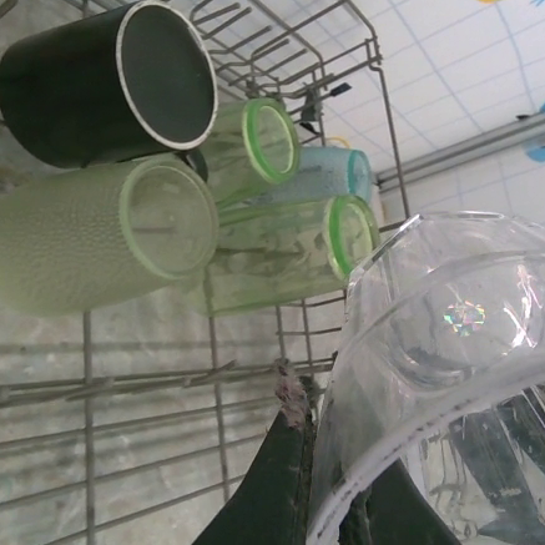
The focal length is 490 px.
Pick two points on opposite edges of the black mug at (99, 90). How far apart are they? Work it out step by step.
Real size ≈ 12.5 cm
Endpoints: (3, 115), (211, 63)
Size in the image = √((211 − 3)² + (115 − 63)²) = 214 px
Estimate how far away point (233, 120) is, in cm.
34.4
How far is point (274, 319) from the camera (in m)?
0.52
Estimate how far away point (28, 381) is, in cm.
29.7
